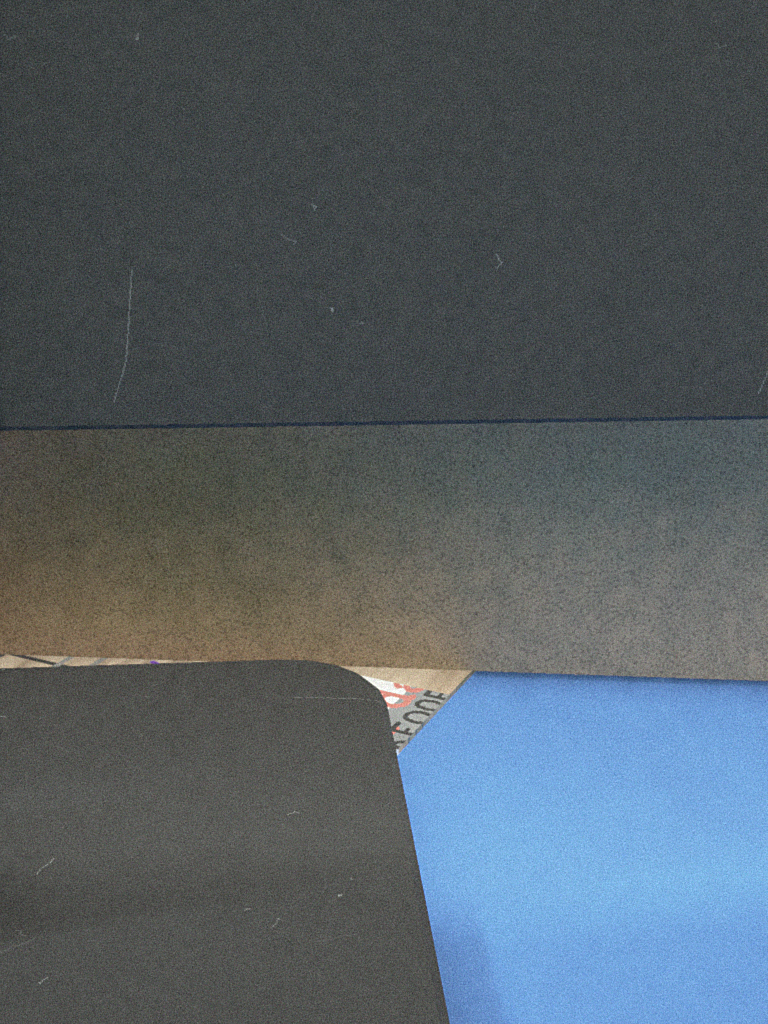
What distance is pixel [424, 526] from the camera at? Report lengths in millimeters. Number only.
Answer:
327
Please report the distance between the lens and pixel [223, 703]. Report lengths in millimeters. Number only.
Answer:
298
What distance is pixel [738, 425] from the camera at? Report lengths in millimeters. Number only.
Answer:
313
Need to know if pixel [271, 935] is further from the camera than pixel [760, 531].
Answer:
nope
